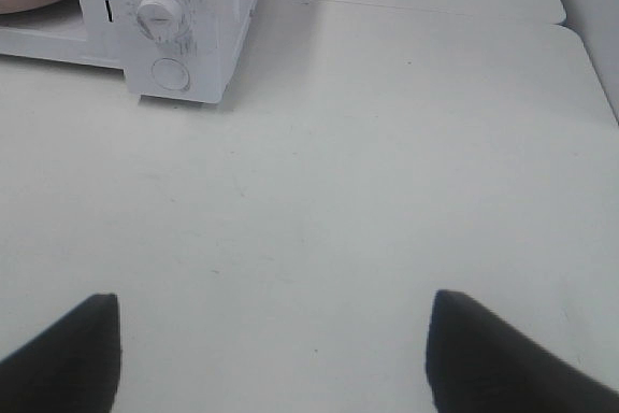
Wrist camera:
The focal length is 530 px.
During a left-to-right gripper sweep in the camera's view, is the round button @ (171,74) reached before or after the gripper's present spot?
before
From the middle of the image, which direction, left or right, should a sideways sweep go so that it reaches the border having never met the round button @ (171,74)?
right
Someone sees this photo directly on a screen. Which half, left or right, should they look at to find the part of the microwave @ (161,17)?
left
